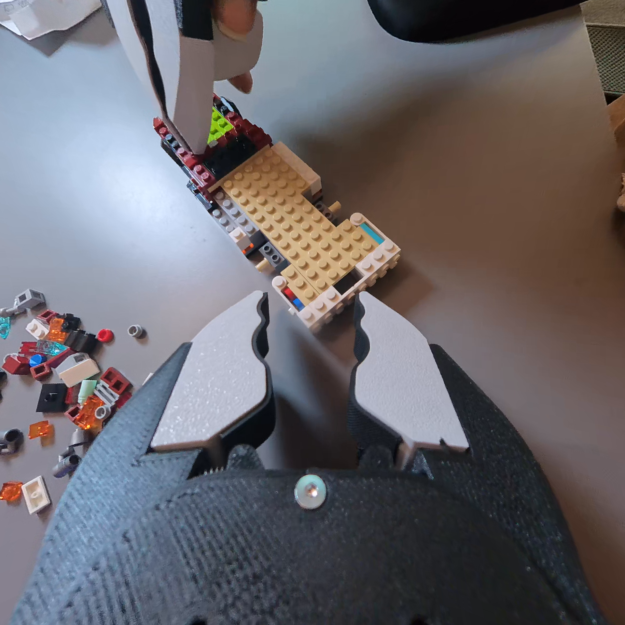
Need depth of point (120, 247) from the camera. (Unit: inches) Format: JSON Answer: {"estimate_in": 7.2}
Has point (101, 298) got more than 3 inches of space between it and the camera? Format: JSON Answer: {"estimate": true}
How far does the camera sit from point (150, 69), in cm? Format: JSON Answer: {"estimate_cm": 13.0}
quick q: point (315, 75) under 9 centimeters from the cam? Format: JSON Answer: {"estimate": false}
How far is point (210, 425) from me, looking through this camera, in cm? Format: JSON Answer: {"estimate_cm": 6.5}
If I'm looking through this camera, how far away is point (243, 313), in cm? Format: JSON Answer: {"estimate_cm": 10.8}
